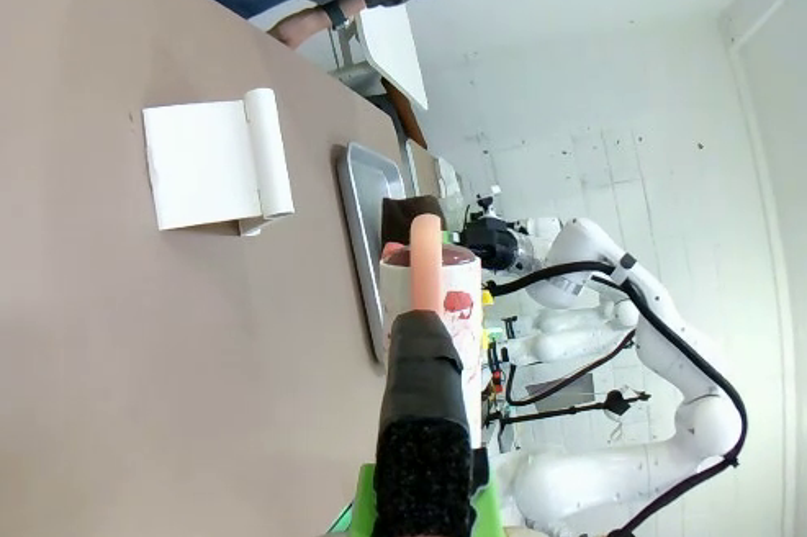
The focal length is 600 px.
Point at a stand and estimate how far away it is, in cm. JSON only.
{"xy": [207, 164], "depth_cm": 46.1}
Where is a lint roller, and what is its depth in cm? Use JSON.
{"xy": [270, 154], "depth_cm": 46.9}
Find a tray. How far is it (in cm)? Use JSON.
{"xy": [359, 231], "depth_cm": 84.6}
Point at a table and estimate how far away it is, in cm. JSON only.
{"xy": [20, 315], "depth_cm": 30.4}
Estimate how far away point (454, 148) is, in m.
3.80
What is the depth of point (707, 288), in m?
3.33
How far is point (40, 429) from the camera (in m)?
0.30
